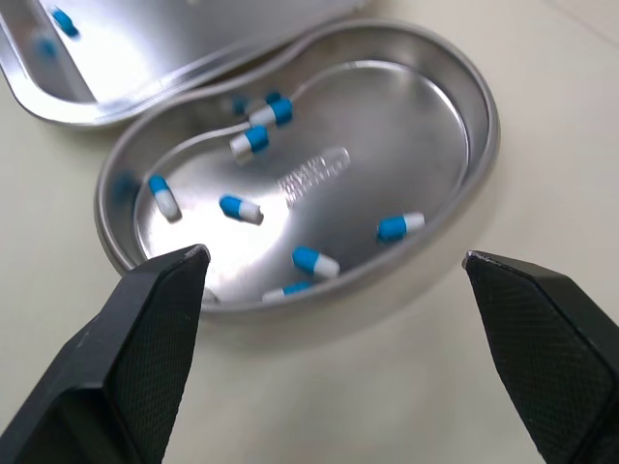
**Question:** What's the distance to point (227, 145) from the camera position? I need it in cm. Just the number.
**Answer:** 18.5

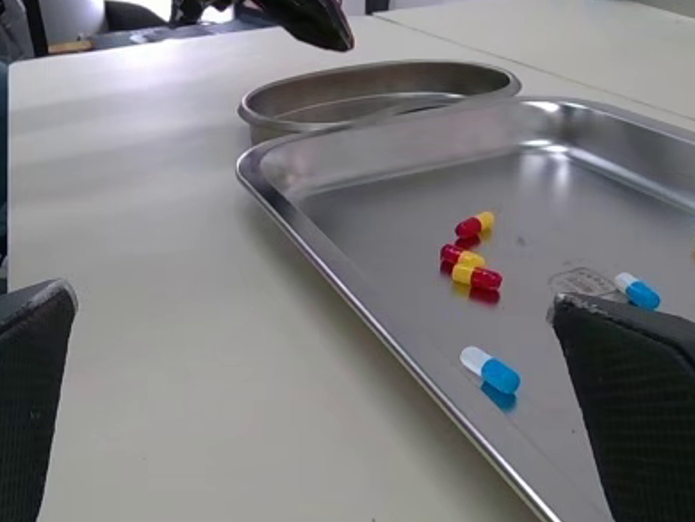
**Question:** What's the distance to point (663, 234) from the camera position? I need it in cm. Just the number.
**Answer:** 30.8

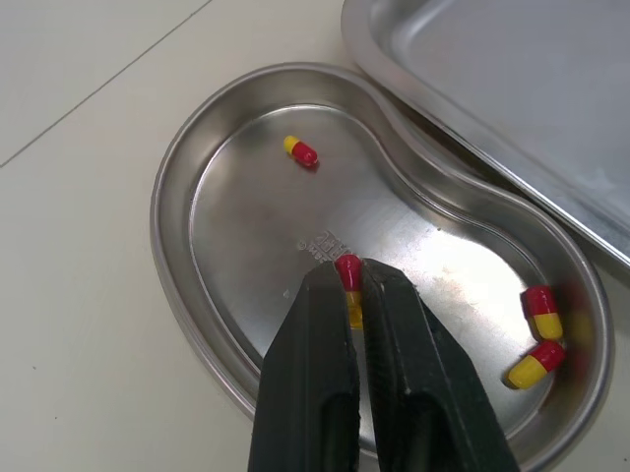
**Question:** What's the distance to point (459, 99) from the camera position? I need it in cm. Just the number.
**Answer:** 17.1

